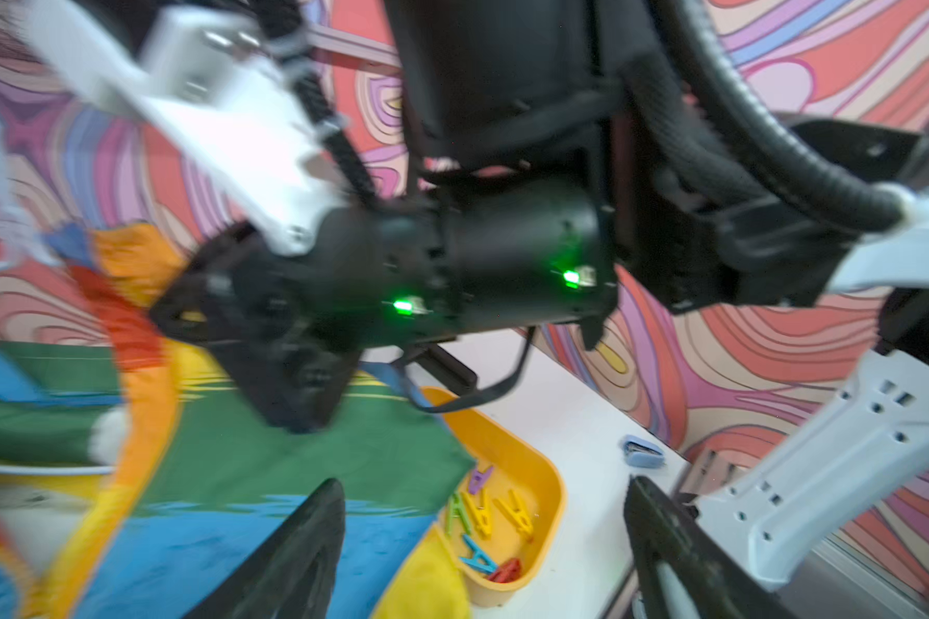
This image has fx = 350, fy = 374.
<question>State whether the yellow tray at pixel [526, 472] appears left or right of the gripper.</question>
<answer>right</answer>
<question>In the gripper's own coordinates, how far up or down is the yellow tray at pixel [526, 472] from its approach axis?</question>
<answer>down: 0.311 metres</answer>
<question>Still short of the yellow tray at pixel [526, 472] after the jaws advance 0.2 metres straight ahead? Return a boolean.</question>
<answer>true</answer>
